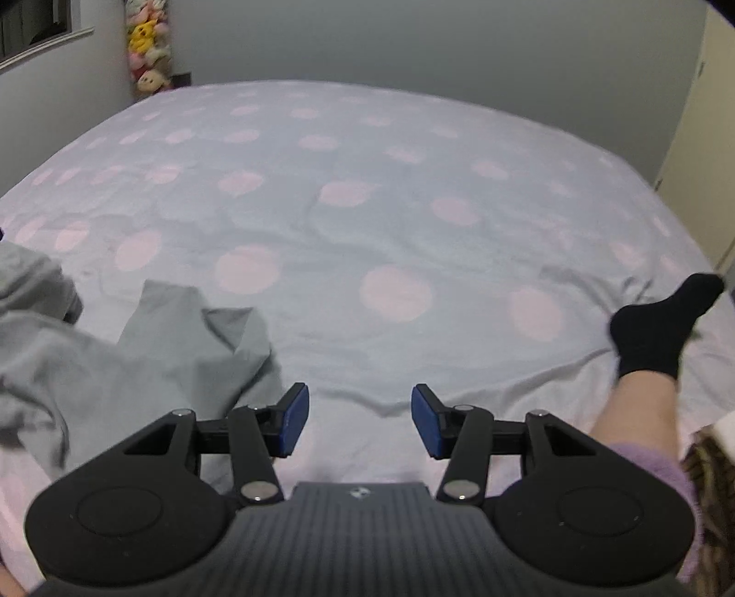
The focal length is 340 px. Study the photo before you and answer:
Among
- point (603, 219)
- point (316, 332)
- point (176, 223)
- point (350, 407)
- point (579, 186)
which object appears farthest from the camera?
point (579, 186)

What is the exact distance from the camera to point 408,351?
10.88 inches

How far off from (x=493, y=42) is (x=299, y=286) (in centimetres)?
154.6

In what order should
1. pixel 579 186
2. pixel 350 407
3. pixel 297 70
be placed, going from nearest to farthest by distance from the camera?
pixel 350 407 → pixel 579 186 → pixel 297 70

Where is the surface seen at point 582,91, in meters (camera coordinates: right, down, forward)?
(1.003, -1.021, 1.125)

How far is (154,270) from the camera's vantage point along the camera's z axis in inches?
11.88

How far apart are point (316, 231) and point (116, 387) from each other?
0.26 m

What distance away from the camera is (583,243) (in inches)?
16.31

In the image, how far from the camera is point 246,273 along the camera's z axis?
313mm

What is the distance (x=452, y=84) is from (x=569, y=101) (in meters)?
0.57

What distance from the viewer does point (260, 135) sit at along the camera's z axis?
550 mm

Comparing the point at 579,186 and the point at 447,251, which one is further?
the point at 579,186

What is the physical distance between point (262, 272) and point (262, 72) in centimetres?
175.3

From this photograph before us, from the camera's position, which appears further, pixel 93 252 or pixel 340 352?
pixel 93 252

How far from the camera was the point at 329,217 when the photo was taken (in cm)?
38.5

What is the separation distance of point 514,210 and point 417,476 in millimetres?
393

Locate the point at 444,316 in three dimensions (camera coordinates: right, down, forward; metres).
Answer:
(0.068, 0.007, 0.304)

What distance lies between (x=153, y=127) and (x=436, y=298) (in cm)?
76.6

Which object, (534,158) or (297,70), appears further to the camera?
(297,70)

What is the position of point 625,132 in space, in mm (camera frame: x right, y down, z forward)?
(1294, -890, 1185)

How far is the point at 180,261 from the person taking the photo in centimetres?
31.5

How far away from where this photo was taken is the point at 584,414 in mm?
248

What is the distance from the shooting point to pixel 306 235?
358 mm
